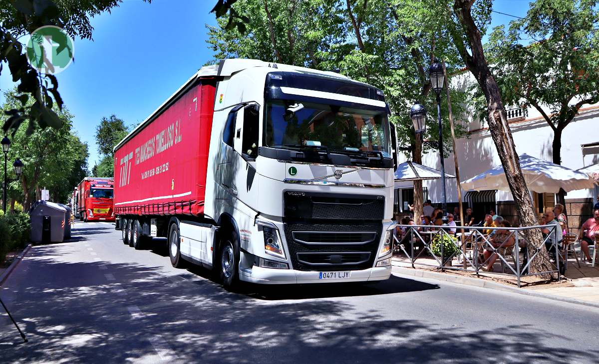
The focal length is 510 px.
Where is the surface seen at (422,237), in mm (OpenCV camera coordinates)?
(2945, 1320, 12164)

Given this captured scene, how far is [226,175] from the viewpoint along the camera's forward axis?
875 cm

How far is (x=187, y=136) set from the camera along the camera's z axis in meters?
10.7

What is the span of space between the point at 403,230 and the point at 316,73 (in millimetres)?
6959

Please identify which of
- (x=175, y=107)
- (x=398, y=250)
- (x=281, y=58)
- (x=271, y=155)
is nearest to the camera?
(x=271, y=155)

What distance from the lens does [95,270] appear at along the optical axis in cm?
1207

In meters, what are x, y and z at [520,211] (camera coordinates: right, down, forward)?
(4.41, 0.59, 10.15)

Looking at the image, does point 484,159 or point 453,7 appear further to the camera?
point 484,159

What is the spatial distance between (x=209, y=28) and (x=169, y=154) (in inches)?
617

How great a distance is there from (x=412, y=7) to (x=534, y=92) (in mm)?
6249

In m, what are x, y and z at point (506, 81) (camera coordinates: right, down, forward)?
(7.73, -3.76, 18.98)

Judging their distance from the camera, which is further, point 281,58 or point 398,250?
point 281,58

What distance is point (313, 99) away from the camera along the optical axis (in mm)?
8102

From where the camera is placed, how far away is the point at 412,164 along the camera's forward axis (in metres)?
16.3

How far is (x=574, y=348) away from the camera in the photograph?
5148 mm

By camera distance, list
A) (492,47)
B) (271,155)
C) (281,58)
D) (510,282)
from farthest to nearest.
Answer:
(281,58) → (492,47) → (510,282) → (271,155)

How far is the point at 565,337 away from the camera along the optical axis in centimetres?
561

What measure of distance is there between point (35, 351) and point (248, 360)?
2.32m

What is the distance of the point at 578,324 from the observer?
6.31 meters

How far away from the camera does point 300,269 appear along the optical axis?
7715 millimetres

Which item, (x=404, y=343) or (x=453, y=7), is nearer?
(x=404, y=343)

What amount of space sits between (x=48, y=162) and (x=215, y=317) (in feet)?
113

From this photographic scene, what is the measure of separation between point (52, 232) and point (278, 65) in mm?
17052
